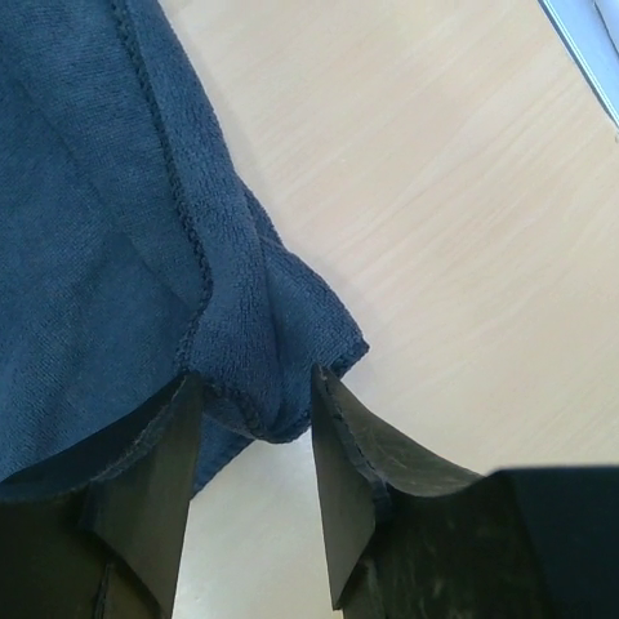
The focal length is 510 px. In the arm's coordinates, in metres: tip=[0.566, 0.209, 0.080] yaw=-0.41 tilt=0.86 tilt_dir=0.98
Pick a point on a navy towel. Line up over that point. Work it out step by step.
Navy towel: at (68, 245)
Going straight down, the gripper lands at: (250, 374)
Gap right in the picture ≈ -0.057 m
Gap up in the picture ≈ 0.043 m
Picture right, in the arm's axes = (cos(yaw), sin(yaw)) = (cos(-0.41), sin(-0.41)) = (0.917, -0.399)
Picture up, in the arm's axes = (-sin(yaw), cos(yaw)) = (0.399, 0.917)
Move = gap right × picture right + gap up × picture up = -0.057 × (0.917, -0.399) + 0.043 × (0.399, 0.917) = (-0.035, 0.062) m
Target = tip + move = (0.566, 0.209) + (-0.035, 0.062) = (0.531, 0.271) m
Length of the move = √((-0.035)² + 0.062²) = 0.071 m
Lined up before moving (within 0.02 m)? 0.071 ≥ 0.02, so no
